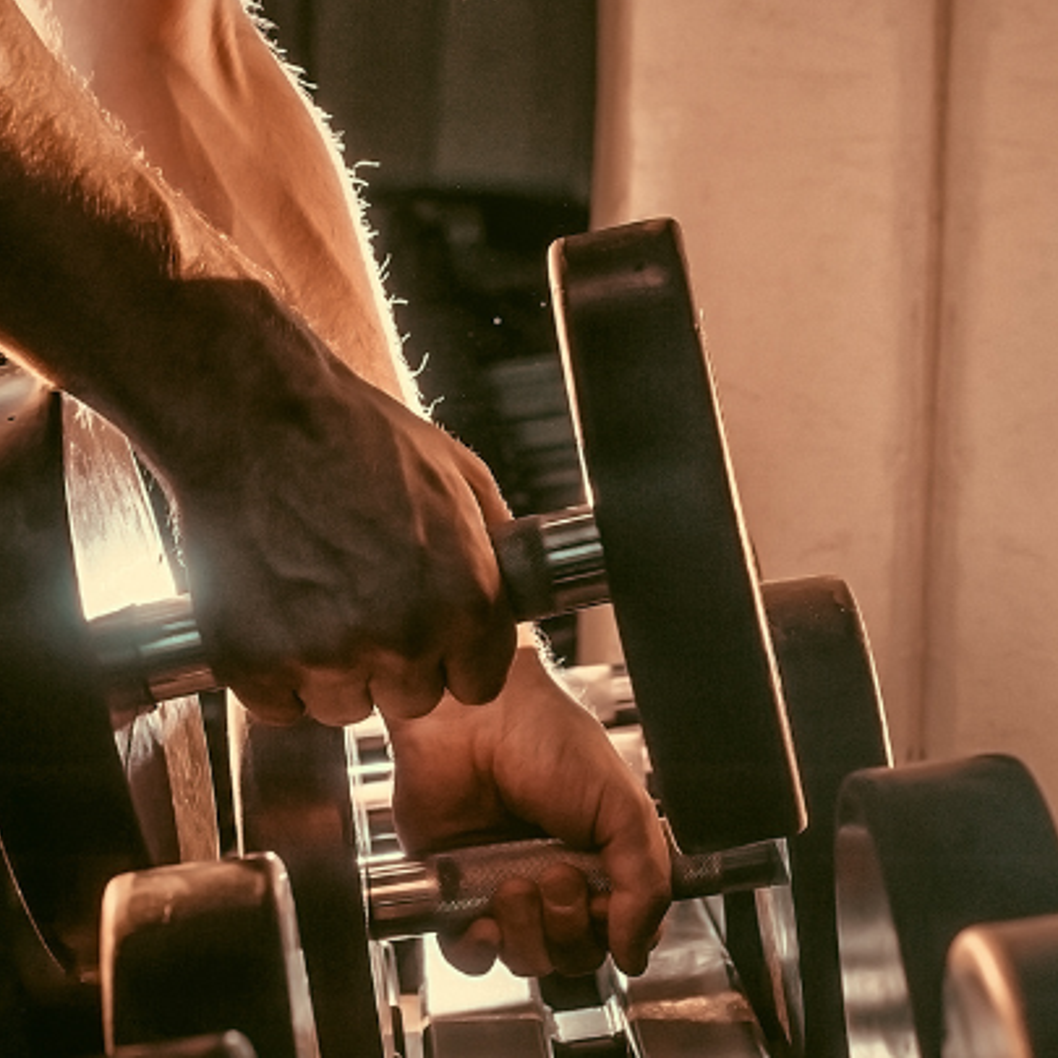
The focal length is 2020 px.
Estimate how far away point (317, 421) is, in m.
0.571
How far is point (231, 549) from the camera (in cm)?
56.7
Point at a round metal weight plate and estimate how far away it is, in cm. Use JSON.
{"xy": [675, 536], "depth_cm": 55.2}
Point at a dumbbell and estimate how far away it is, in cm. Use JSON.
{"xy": [549, 568], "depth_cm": 58.5}
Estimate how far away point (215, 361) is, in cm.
56.9
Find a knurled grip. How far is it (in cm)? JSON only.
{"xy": [526, 860], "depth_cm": 73.9}
